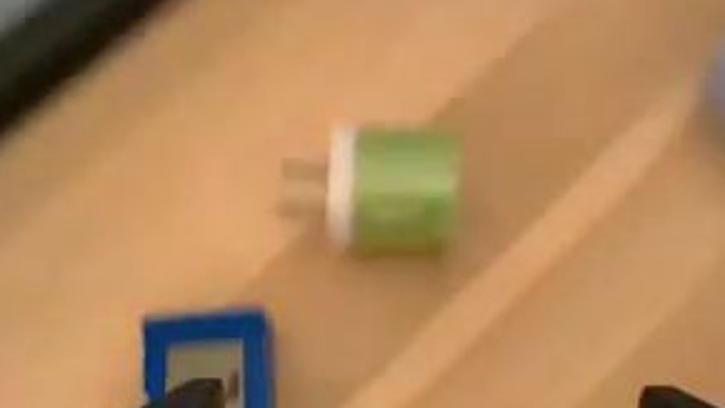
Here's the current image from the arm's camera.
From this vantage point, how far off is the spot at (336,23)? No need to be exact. 28 centimeters
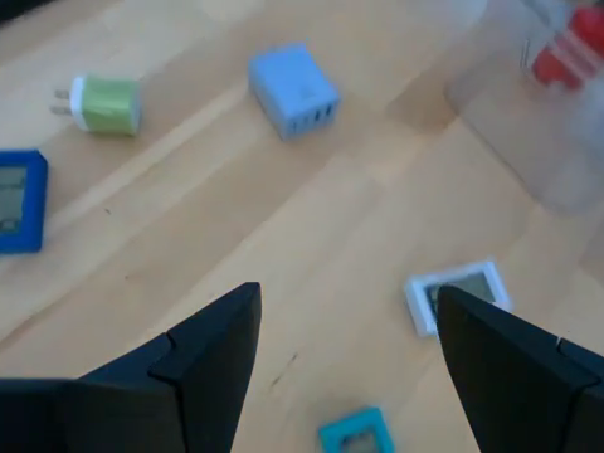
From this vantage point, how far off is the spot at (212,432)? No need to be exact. 7 centimeters
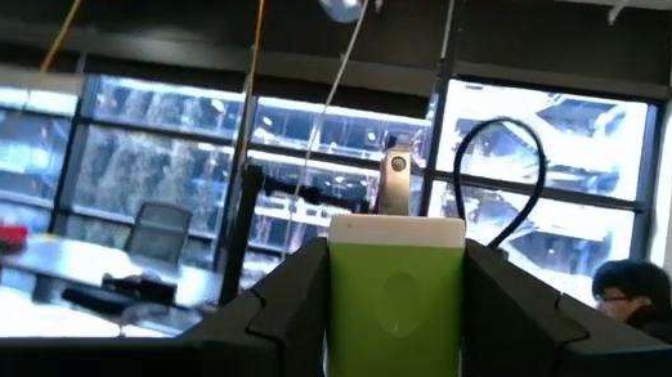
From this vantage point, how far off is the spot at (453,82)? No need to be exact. 331 centimeters
